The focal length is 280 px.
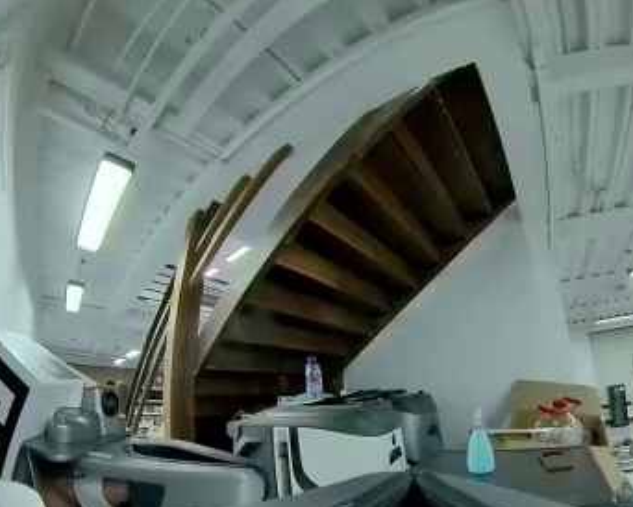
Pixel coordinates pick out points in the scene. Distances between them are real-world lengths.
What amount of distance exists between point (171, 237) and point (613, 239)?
4.681 m

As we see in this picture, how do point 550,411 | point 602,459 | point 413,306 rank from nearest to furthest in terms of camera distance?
point 602,459 → point 550,411 → point 413,306

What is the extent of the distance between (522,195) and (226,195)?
205.5cm

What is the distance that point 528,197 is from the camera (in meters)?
1.712

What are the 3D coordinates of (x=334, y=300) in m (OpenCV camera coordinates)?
(0.120, 0.341, 2.070)

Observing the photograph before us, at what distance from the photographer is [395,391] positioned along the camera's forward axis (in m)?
1.653

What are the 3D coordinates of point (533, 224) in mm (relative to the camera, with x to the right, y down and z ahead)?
(1814, -367, 1965)

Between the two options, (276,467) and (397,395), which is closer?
(276,467)

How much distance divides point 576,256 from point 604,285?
4.104ft

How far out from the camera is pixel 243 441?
1006 mm

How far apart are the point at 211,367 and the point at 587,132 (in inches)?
116.37

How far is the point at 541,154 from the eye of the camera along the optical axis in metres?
1.378

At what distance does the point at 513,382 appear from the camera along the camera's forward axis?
1.480 m

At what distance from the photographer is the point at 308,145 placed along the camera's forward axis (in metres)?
1.569

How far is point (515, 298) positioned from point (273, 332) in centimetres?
180.6

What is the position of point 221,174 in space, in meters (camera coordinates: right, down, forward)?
(-0.579, -0.476, 1.805)

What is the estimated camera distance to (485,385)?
158.8 centimetres

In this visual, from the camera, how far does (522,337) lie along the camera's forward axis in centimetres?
157.4

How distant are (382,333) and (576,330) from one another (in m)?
5.673

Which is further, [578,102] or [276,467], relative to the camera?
[578,102]

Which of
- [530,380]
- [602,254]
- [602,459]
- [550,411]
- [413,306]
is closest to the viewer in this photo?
[602,459]

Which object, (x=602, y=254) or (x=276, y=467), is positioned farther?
(x=602, y=254)

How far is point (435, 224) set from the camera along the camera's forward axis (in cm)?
197.1
